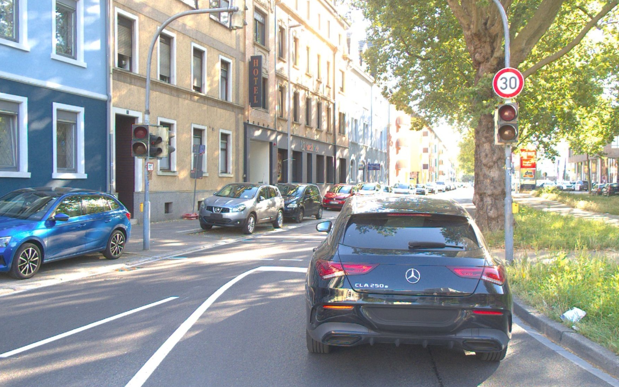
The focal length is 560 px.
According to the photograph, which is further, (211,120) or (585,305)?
(211,120)

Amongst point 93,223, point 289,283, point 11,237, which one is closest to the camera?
point 289,283

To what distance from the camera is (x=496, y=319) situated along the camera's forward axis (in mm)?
4202

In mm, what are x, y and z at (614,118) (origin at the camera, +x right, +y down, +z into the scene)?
(27702, -6460, 51069)

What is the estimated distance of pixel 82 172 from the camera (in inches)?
697

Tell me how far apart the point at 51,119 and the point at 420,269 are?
14931 millimetres

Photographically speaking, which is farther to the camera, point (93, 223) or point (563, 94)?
point (563, 94)

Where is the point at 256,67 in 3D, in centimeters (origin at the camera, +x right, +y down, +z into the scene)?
(-271, -618, 2893)

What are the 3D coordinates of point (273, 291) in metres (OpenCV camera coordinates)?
(-0.53, 1.38, 8.37)

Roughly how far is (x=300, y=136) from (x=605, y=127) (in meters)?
32.2

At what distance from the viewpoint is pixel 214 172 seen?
25.9 metres

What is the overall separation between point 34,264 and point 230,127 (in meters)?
17.7

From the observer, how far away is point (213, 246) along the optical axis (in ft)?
51.1

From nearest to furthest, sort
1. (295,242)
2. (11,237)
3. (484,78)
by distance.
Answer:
(11,237), (484,78), (295,242)

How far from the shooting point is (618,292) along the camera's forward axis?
20.8ft

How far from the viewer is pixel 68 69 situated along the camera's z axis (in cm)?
1703

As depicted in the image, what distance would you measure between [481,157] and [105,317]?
12268 mm

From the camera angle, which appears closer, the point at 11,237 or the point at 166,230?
the point at 11,237

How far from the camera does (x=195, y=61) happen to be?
80.1ft

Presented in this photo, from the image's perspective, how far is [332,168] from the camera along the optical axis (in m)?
44.5

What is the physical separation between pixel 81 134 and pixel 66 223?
24.3 feet

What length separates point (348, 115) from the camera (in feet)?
160

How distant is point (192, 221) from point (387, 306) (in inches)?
736
